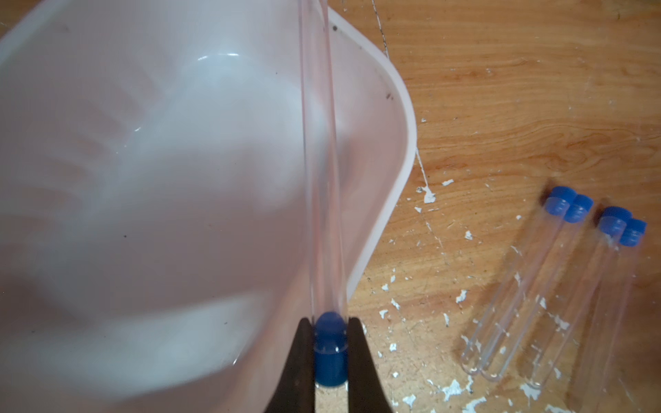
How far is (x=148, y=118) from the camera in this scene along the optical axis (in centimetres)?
14.8

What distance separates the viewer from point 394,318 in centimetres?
16.9

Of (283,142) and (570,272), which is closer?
(283,142)

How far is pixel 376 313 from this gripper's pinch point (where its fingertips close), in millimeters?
83

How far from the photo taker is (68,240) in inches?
5.34

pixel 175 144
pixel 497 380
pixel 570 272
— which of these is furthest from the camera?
pixel 570 272

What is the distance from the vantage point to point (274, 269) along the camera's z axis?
0.512 feet

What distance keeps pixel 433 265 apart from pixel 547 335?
0.11 metres

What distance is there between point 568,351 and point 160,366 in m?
0.30

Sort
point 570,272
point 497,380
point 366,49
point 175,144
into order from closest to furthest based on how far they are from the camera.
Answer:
1. point 366,49
2. point 175,144
3. point 497,380
4. point 570,272

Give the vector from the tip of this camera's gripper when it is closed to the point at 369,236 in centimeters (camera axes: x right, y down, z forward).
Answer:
(1.6, -3.5, 1.0)

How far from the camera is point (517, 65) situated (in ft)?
0.71

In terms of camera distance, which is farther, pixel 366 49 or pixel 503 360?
pixel 503 360

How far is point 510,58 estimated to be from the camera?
217mm

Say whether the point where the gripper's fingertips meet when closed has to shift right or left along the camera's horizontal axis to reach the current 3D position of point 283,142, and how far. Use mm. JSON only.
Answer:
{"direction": "left", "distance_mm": 35}

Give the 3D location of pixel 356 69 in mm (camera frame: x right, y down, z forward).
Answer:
(12, -65, 122)

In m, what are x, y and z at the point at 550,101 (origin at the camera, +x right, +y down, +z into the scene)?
(0.204, -0.087, 0.218)

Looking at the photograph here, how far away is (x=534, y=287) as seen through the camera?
0.19 metres

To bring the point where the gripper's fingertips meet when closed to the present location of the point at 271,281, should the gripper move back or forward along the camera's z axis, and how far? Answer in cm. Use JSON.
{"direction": "forward", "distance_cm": 5.9}

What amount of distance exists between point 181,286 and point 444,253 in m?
0.19

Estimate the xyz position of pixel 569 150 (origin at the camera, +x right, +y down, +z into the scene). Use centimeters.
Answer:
(21.7, -4.3, 21.3)

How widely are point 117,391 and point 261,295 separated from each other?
3.51 inches

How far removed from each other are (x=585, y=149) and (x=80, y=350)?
0.41m

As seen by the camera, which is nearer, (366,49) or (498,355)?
(366,49)

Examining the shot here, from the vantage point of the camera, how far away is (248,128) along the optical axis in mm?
162

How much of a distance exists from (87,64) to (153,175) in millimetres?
60

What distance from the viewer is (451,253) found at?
0.18 m
